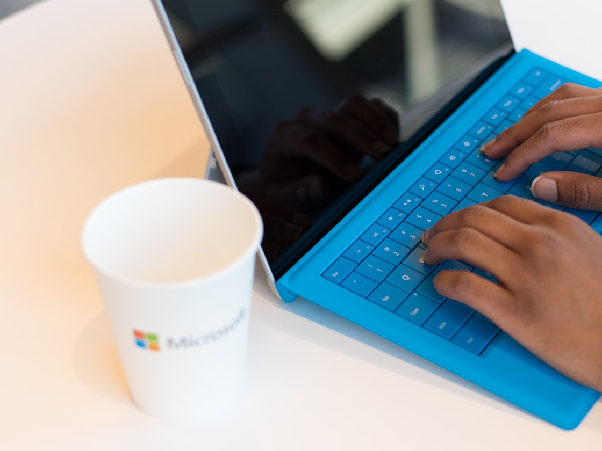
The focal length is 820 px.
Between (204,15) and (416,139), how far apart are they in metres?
0.26

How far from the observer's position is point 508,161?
78 centimetres

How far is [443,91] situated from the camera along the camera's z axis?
2.85 feet

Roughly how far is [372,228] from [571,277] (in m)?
0.19

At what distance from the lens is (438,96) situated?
0.86 meters

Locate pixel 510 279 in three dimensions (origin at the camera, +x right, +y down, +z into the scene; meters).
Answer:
(0.17, 0.04, 0.64)

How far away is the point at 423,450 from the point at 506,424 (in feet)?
0.22

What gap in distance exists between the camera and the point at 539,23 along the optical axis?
1.03 metres

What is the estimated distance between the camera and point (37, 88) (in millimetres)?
928

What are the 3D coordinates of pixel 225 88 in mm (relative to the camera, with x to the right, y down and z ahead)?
(-62, -114, 692)

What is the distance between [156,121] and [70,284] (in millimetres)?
241

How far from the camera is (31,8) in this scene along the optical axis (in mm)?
1042

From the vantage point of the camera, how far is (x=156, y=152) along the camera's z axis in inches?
33.7

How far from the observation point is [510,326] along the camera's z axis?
0.63 metres

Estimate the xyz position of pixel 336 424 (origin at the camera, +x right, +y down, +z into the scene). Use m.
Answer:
(0.03, 0.15, 0.61)

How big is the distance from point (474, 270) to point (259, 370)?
0.66 ft

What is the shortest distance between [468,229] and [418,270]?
0.06m

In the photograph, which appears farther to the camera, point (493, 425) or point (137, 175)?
point (137, 175)

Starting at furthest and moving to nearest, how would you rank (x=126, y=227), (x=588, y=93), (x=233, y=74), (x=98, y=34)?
1. (x=98, y=34)
2. (x=588, y=93)
3. (x=233, y=74)
4. (x=126, y=227)

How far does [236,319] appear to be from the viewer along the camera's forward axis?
553mm

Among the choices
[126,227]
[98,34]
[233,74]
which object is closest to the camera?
[126,227]

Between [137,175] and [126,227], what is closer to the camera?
[126,227]

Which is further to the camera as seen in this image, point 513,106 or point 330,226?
point 513,106
